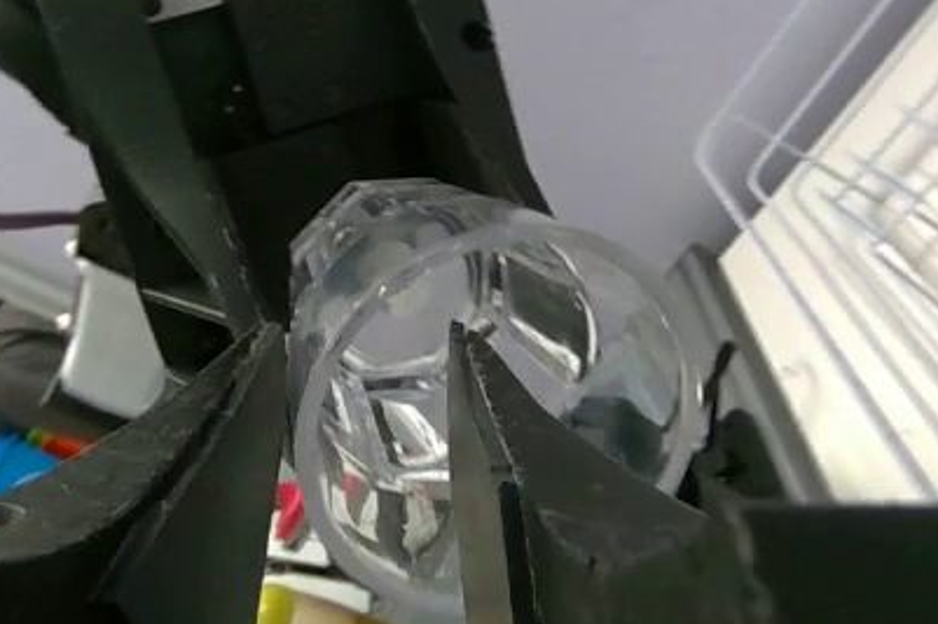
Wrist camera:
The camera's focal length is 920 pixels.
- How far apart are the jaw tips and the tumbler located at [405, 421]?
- 1.2 inches
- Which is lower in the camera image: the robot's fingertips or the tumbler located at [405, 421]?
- the tumbler located at [405, 421]
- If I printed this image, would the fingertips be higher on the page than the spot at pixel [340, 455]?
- yes
